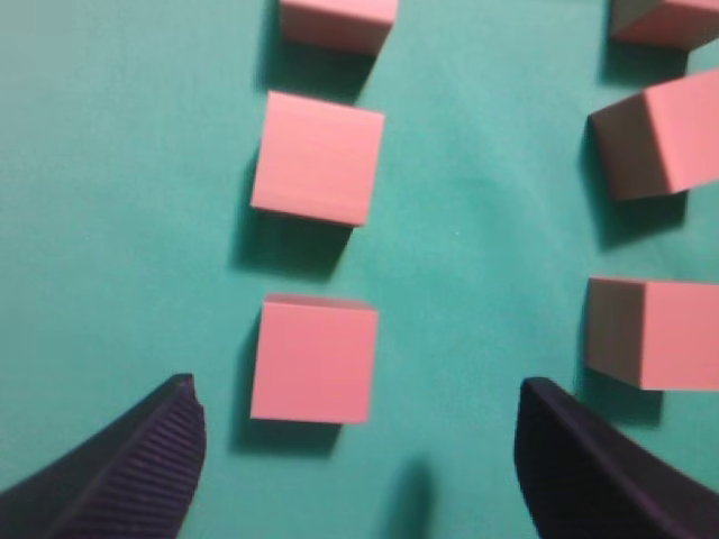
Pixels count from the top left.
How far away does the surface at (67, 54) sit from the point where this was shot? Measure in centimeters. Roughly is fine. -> 16 cm
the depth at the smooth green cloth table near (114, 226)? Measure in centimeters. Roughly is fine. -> 16 cm
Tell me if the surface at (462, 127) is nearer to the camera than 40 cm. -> yes
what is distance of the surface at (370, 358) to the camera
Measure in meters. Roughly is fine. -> 0.15 m
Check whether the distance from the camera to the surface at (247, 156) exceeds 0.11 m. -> yes
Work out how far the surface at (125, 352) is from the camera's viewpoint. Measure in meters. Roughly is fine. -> 0.16 m
